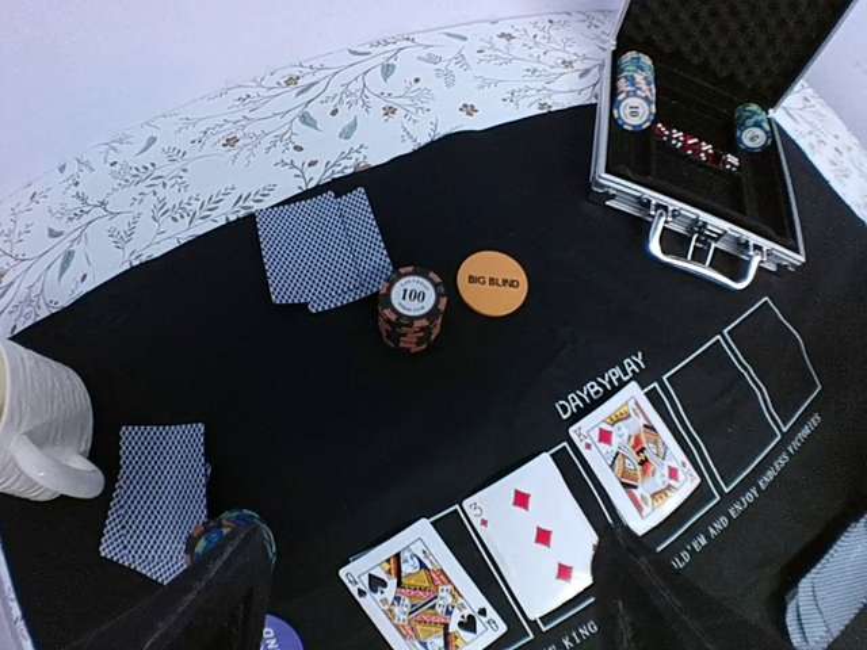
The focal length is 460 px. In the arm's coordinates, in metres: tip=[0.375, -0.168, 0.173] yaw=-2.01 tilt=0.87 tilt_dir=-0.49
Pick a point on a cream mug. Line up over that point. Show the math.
Cream mug: at (46, 413)
Where the gripper would land: (413, 530)
Gap right in the picture ≈ -0.221 m
Gap up in the picture ≈ 0.042 m
Picture right, in the arm's axes = (cos(yaw), sin(yaw)) = (cos(-2.01), sin(-2.01)) = (-0.425, -0.905)
Picture up, in the arm's axes = (-sin(yaw), cos(yaw)) = (0.905, -0.425)
Move = gap right × picture right + gap up × picture up = -0.221 × (-0.425, -0.905) + 0.042 × (0.905, -0.425) = (0.132, 0.182) m
Goal = tip + move = (0.375, -0.168) + (0.132, 0.182) = (0.507, 0.014) m
Length of the move = √(0.132² + 0.182²) = 0.225 m
Already lined up (within 0.02 m)? 0.225 ≥ 0.02, so no
